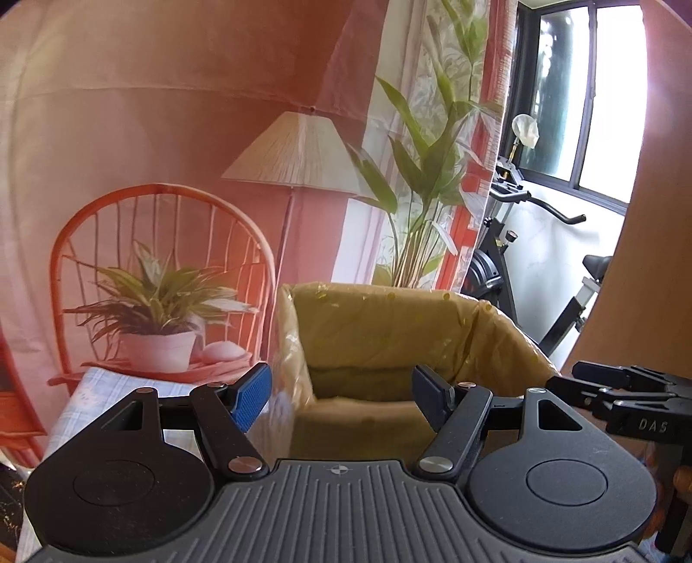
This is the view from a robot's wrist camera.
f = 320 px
[request] Estimate depth: the pale checked cloth at pixel <95, 398>. No need to be exact.
[reply] approximately 38 centimeters
[request] Which has the larger depth value, pixel <526, 139> or the yellowish plastic bag at pixel <389, 329>?
[reply] pixel <526, 139>
[request] i need the depth for pixel <233, 134>
No need to be exact.
[reply] approximately 41 centimeters
[request] is pixel <405, 226> more distant from the lens than pixel <287, 63>
[reply] yes
[request] Could you figure out which of pixel <213, 349> and pixel <216, 149> is farther away?
[reply] pixel <213, 349>
[request] Please estimate how far the pale checked cloth at pixel <95, 398> lies from pixel <216, 149>. No need to be exact.
[reply] approximately 43 centimeters
